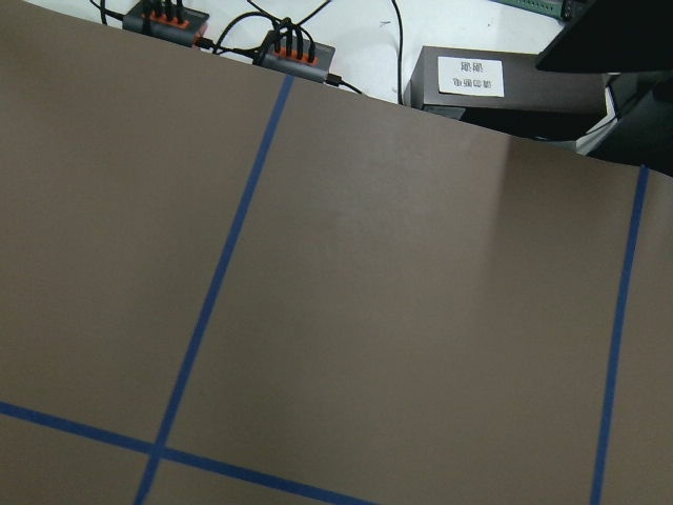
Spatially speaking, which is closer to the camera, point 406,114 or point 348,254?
point 348,254

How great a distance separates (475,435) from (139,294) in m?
0.345

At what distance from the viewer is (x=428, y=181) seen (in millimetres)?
513

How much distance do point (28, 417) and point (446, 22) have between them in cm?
68.4

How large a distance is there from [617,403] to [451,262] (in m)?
0.210

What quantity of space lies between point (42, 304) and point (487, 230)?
44.1cm

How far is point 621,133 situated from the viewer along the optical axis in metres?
0.616

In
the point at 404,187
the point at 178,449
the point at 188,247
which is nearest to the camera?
the point at 178,449

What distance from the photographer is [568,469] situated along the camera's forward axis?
0.455 metres

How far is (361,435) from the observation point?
1.473 ft

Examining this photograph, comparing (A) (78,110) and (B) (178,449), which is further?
(A) (78,110)

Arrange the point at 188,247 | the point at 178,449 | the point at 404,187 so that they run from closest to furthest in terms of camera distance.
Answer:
the point at 178,449, the point at 188,247, the point at 404,187

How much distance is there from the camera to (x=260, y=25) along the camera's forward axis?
0.652 m

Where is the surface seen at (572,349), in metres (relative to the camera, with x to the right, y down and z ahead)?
(0.233, 0.098, 0.482)

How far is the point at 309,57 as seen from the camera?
609 mm

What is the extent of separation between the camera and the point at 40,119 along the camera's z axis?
499 millimetres

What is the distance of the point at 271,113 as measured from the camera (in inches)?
20.42

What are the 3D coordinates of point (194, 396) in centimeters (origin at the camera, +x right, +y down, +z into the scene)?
(-13.2, 13.3, 44.7)

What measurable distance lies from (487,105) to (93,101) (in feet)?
1.445

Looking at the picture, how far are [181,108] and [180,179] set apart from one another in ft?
0.260

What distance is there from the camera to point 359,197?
504 millimetres

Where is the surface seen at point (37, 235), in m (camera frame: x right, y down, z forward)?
(-0.292, -0.015, 0.471)
